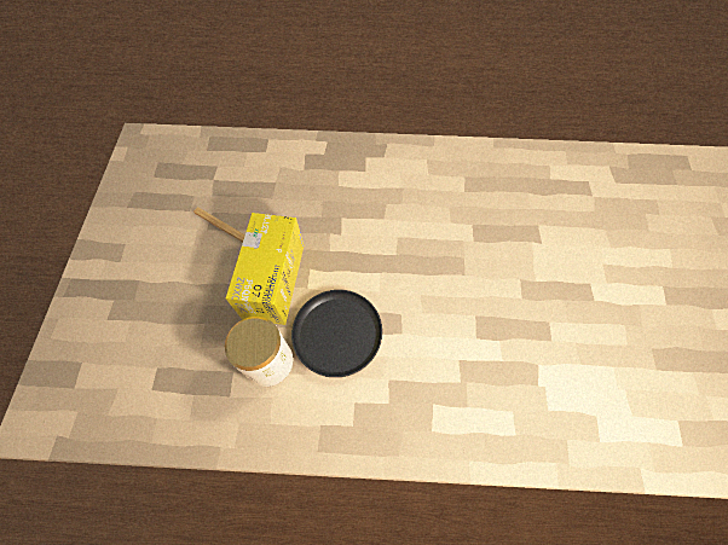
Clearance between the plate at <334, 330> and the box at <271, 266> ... 1.6 cm
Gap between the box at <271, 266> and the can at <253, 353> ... 2.5 cm
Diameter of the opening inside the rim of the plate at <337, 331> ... 13.6 cm
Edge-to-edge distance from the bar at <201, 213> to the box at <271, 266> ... 0.9 cm
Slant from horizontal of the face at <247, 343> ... 0°
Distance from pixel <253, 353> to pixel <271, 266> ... 13.6 cm
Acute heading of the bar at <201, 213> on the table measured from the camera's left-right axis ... 33°
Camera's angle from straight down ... 25°
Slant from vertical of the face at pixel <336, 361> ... 90°
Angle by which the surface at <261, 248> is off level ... 0°
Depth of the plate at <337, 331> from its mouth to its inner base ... 1.4 cm
